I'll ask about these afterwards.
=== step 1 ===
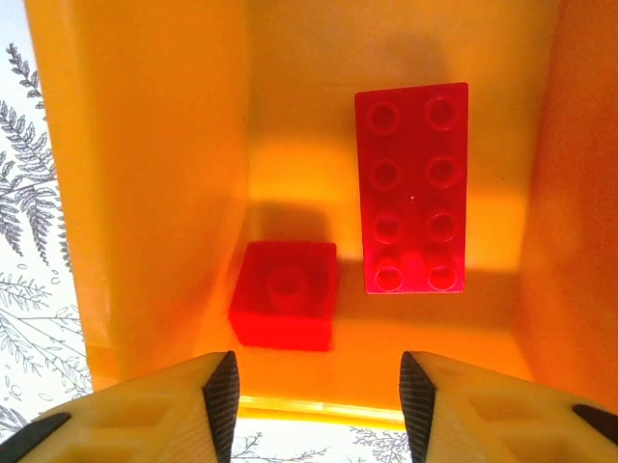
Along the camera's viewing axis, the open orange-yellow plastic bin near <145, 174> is 78 millimeters out.
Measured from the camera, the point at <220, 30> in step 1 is 106 millimeters away.
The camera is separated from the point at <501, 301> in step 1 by 136 millimeters.
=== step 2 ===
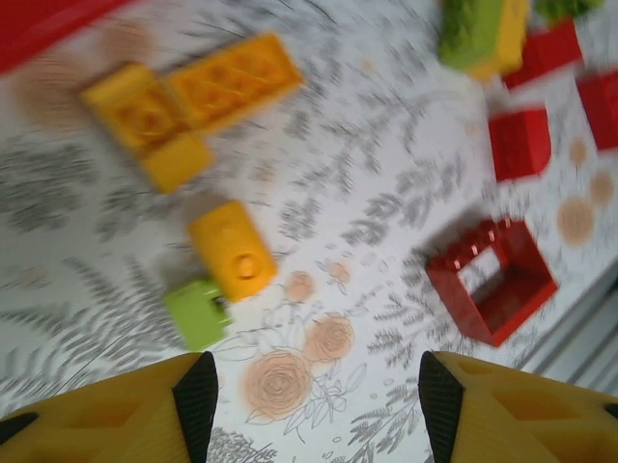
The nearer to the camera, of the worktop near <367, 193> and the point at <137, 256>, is the point at <137, 256>.
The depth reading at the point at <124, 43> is 197 millimeters.
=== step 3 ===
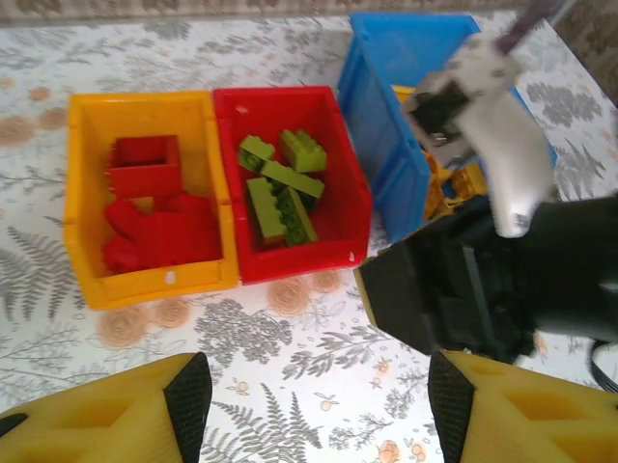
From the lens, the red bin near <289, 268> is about 337 millimeters away.
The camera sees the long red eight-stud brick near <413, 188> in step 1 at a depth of 111 millimeters.
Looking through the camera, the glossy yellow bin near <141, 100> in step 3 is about 334 millimeters away.
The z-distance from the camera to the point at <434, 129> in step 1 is 105 millimeters.
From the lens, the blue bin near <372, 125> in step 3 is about 390 millimeters away.
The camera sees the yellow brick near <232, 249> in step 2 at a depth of 185 millimeters.
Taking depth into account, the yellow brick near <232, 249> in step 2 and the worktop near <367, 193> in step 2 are 98 millimeters apart.
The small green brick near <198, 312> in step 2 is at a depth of 177 millimeters.
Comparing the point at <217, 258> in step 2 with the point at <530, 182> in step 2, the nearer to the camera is the point at <217, 258> in step 2.
